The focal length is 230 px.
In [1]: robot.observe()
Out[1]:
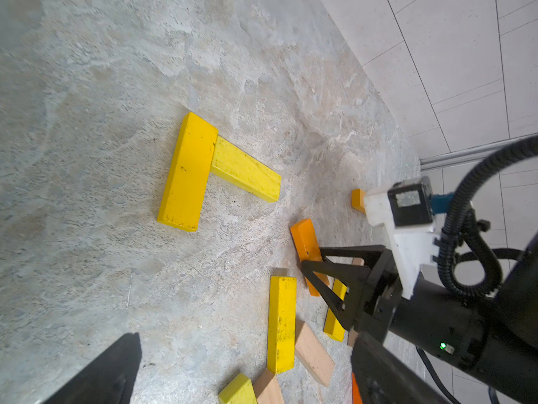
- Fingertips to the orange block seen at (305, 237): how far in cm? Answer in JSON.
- {"estimate_cm": 19.1}
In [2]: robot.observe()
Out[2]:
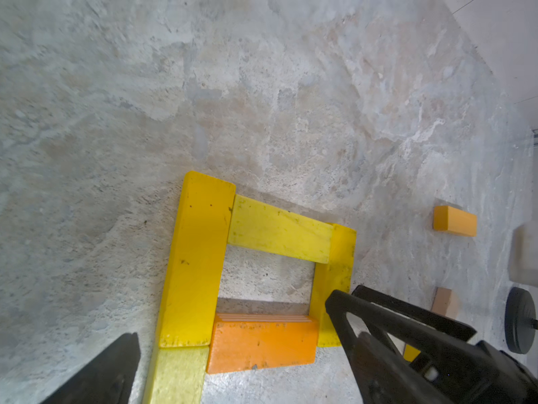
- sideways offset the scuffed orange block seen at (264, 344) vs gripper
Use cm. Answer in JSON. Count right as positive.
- {"right_cm": 1.2}
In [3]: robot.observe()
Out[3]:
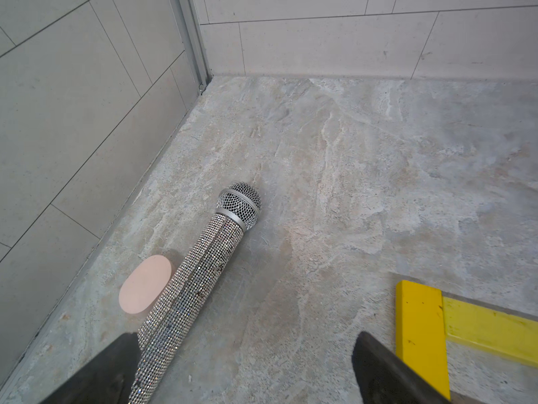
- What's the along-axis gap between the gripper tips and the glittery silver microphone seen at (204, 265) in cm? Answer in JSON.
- {"estimate_cm": 10.0}
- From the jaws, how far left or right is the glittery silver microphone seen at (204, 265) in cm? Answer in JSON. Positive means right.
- {"right_cm": -3.7}
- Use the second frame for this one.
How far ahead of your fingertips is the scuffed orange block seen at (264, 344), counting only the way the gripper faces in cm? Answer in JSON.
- {"estimate_cm": 3.1}
